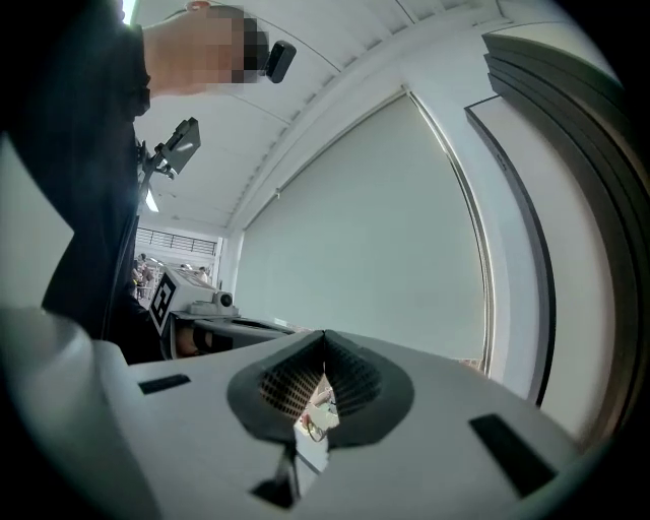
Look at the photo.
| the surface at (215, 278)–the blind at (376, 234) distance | 17.0 feet |
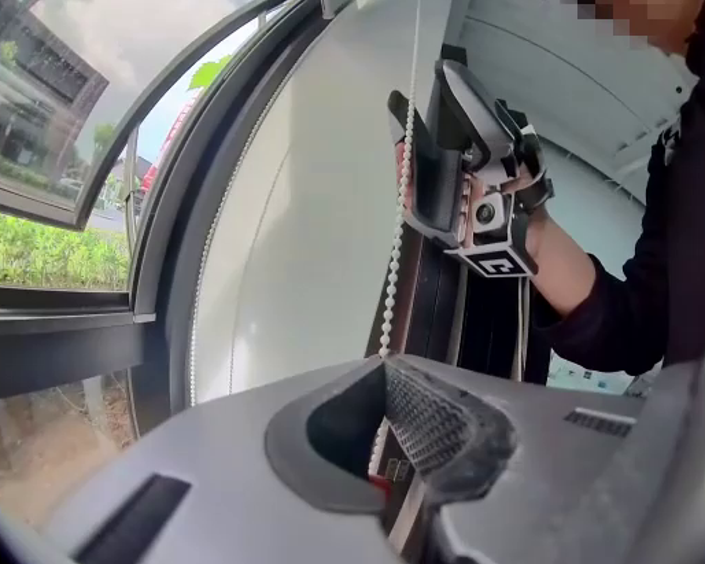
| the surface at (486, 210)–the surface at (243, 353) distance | 1.1 feet |
